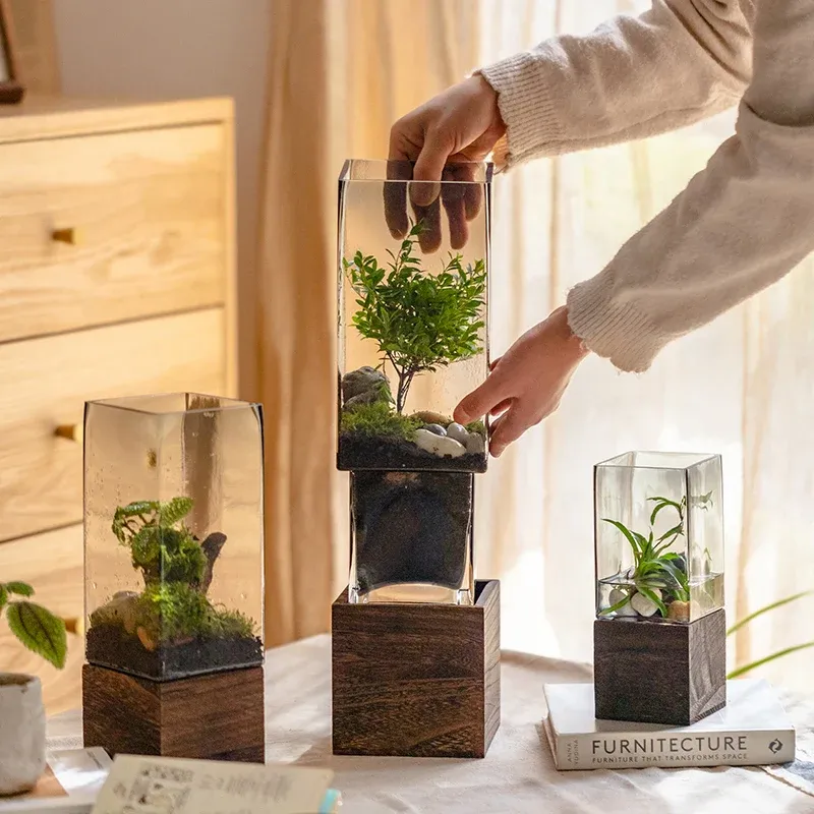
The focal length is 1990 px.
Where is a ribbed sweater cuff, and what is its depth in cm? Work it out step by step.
Pixel: (522, 107)
Edges: (514, 55), (531, 157)
Size in the image = sqrt((531 - 514)^2 + (157 - 55)^2) = 103 px
Actual size: about 10.2 cm
Depth = focal length * actual size / size in the image = 1990 * 10.2 / 103 = 197.1 cm
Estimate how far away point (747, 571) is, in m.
2.620
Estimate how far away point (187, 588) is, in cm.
169.9
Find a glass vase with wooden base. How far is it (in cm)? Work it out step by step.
Pixel: (413, 466)
Edges: (409, 165), (417, 755)
Size in the image = sqrt((417 - 409)^2 + (755 - 165)^2) = 590 px
Actual size: about 53.4 cm
Depth = focal length * actual size / size in the image = 1990 * 53.4 / 590 = 180.1 cm
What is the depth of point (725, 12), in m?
1.959
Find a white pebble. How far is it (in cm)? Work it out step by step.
Pixel: (438, 444)
Edges: (413, 435), (464, 453)
Size in the image = sqrt((464 - 413)^2 + (453 - 435)^2) = 54 px
Actual size: about 4.8 cm
Depth = focal length * actual size / size in the image = 1990 * 4.8 / 54 = 176.9 cm
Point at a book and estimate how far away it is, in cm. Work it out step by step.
Pixel: (670, 744)
Edges: (547, 734), (794, 732)
Size in the image = sqrt((794 - 547)^2 + (734 - 732)^2) = 247 px
Actual size: about 22.0 cm
Depth = focal length * actual size / size in the image = 1990 * 22.0 / 247 = 177.2 cm
